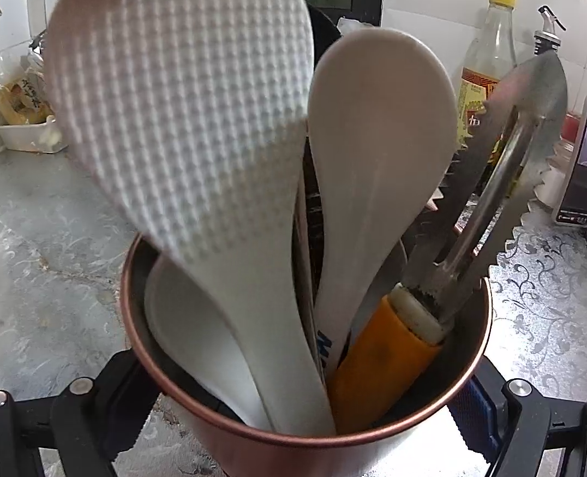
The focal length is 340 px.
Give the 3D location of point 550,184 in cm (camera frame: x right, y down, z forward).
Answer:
(33.1, -6.4, 33.8)

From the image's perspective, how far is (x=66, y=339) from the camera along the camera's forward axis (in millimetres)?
203

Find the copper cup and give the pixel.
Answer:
[305, 466]

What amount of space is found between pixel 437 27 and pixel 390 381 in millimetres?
418

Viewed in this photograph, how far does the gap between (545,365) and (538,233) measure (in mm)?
183

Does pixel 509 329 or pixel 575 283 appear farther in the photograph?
pixel 575 283

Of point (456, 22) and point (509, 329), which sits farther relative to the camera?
point (456, 22)

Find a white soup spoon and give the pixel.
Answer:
(187, 319)

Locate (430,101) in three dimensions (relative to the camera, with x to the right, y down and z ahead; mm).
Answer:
(29, -29, 63)

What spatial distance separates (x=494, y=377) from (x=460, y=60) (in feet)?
1.367

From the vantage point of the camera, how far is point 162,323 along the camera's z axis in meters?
0.070

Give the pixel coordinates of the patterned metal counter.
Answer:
[18, 264]

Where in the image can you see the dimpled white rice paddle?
(181, 100)

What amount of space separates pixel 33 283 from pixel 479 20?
56.9cm

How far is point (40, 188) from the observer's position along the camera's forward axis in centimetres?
35.7

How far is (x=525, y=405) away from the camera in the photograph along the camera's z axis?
6.2 centimetres

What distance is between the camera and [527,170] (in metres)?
0.062

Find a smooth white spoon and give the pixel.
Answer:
[378,143]

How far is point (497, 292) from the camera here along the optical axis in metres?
0.253

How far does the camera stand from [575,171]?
11.36 inches

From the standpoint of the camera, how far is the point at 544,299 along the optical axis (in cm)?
24.3
